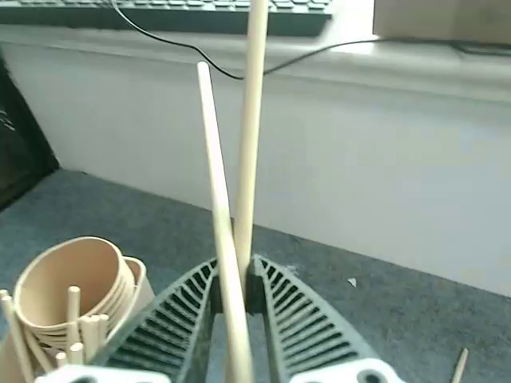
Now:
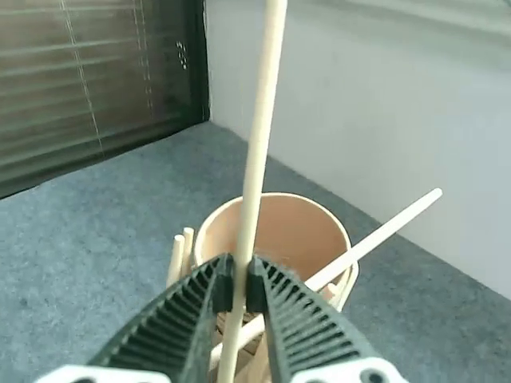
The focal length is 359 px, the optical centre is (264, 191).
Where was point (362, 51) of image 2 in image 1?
[149, 88]
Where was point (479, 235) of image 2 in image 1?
[283, 199]
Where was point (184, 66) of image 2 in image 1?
[11, 128]
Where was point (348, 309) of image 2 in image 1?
hidden
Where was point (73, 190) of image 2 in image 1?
out of view
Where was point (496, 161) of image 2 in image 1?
[266, 146]
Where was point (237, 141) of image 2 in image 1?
[91, 180]
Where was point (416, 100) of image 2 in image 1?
[200, 116]
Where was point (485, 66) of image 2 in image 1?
[228, 85]
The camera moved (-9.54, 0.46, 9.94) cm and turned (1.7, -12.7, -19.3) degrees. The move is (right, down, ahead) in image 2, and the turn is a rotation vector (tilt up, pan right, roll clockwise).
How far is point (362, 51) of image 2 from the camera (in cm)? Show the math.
In image 1: (149, 88)
Lens distortion: small
Corrected for the turn = (149, 88) rotated by (-1.7, 12.7, 19.3) degrees = (268, 85)
Disparity in x = 268 - 362 = -94 px
Pixels from centre = 268 - 264 = 4 px
Depth = (focal length * move right - pixels from centre * move ahead) / disparity = (359 * (-9.54) - 4 * 9.94) / (-94) = (-3424.86 - 39.76) / (-94) = -3464.62 / (-94) = 36.9 cm
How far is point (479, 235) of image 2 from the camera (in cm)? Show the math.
In image 1: (283, 199)
Lens distortion: small
Corrected for the turn = (283, 199) rotated by (-1.7, 12.7, 19.3) degrees = (358, 230)
Disparity in x = 358 - 479 = -121 px
Pixels from centre = 358 - 264 = 94 px
Depth = (focal length * move right - pixels from centre * move ahead) / disparity = (359 * (-9.54) - 94 * 9.94) / (-121) = (-3424.86 - 934.36) / (-121) = -4359.22 / (-121) = 36.0 cm
